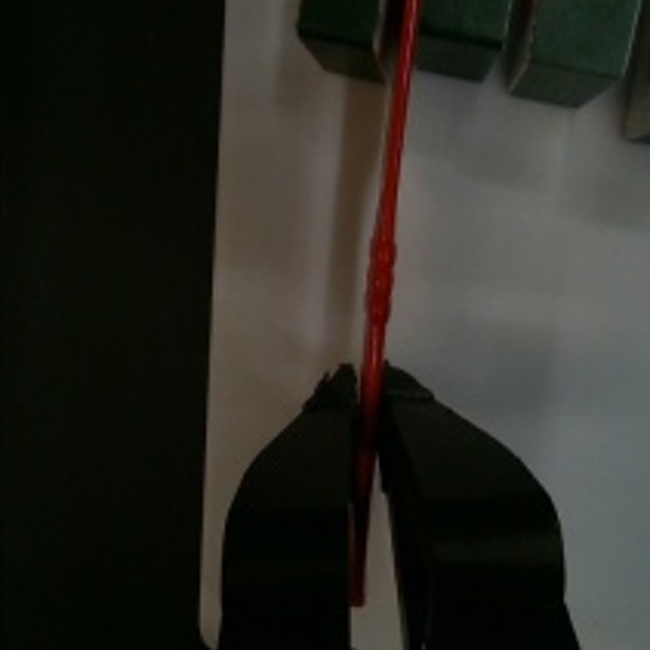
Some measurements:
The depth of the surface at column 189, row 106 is 16.0 centimeters.
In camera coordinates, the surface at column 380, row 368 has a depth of 11.3 centimeters.
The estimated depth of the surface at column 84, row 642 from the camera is 20.3 centimeters.
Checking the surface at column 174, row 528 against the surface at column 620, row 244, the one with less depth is the surface at column 620, row 244.
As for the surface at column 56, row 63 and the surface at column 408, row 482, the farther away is the surface at column 56, row 63.
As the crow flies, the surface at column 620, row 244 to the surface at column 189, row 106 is 13.8 centimeters.
